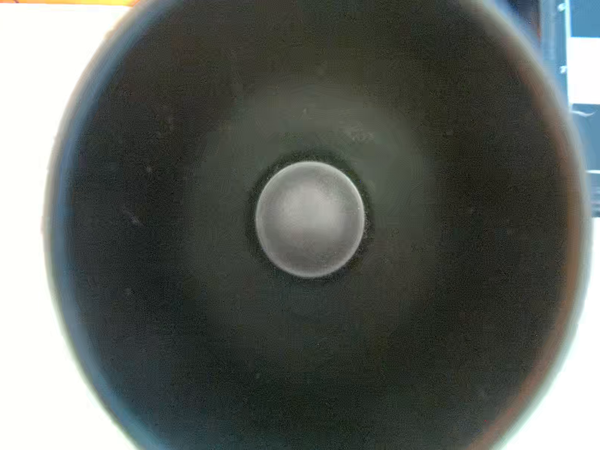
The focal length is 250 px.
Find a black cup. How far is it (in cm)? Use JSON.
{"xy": [306, 351], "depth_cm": 9.3}
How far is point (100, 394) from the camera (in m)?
0.05
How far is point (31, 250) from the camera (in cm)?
18.5
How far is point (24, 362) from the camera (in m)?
0.18
